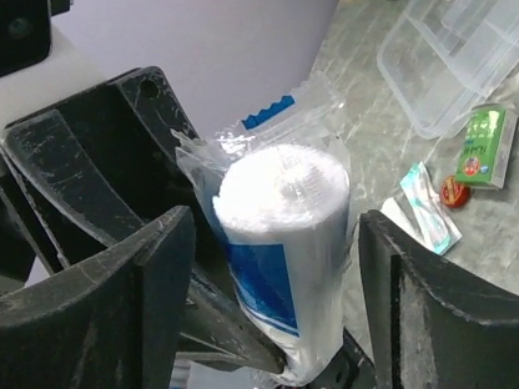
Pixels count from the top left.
Which way is the green box at (492, 122) from the fingertips, left or right, and how far, in inches? Tell me briefly.
5.7 in right, more or less.

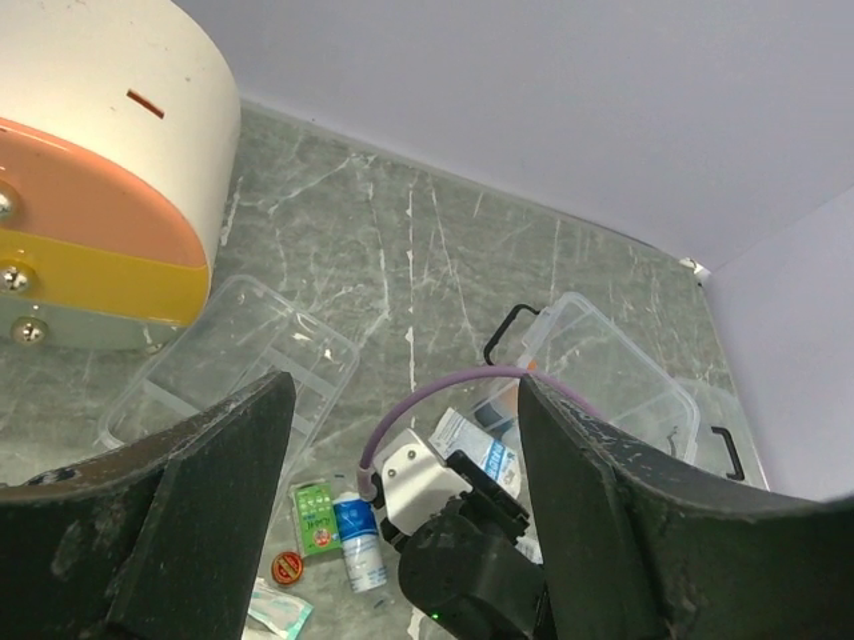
Which way is the green packet at (315, 523) from the fingertips, left or right, and how far, in inches? Tell me briefly.
3.9 in left, more or less.

